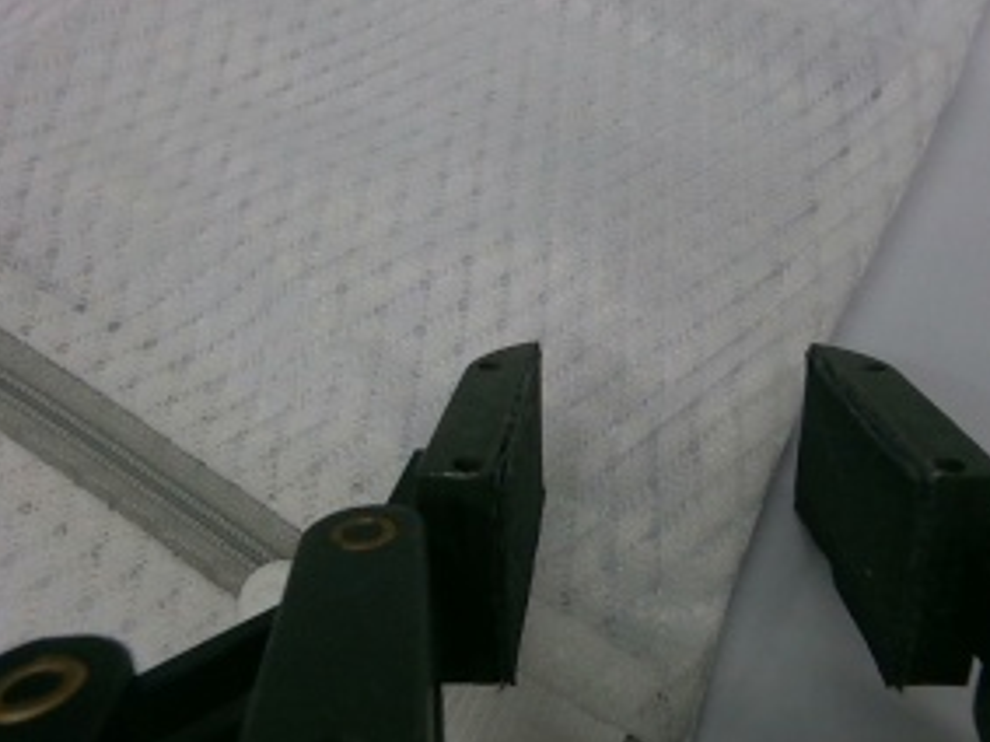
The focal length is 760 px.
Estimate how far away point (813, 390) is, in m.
0.090
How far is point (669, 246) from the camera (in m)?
0.129
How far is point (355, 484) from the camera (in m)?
0.108
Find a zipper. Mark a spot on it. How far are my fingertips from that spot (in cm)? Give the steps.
Where the fingertips would meet: at (667, 400), depth ≈ 11.2 cm
Zipper: at (43, 400), depth ≈ 12.6 cm
Ahead = object depth - fingertip depth = 12.6 - 11.2 = 1.4 cm
Right of the fingertips ≈ -10.3 cm
Down from the fingertips ≈ 0.1 cm
Total distance = sqrt(ahead^2 + right^2 + down^2) = sqrt(1.4^2 + (-10.3)^2 + 0.1^2) = 10.4 cm
